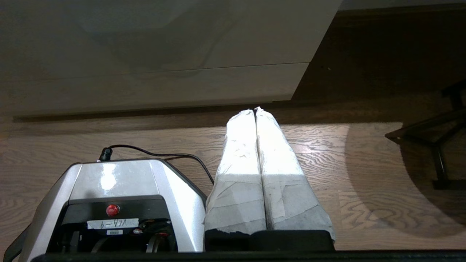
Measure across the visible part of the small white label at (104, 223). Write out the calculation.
Actual size ~ 13.2 cm
Opposite edges: (87, 225), (138, 222)
Size in the image = sqrt((138 - 87)**2 + (225 - 222)**2) = 51 px
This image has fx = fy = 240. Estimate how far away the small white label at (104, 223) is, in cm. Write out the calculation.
Distance = focal length * actual size / size in the image = 240 * 13.2 / 51 = 62.1 cm
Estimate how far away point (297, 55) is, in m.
0.55
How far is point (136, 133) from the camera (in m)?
0.91
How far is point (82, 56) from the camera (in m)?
0.52
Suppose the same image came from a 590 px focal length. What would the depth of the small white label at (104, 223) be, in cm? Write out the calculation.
Distance = focal length * actual size / size in the image = 590 * 13.2 / 51 = 152.7 cm
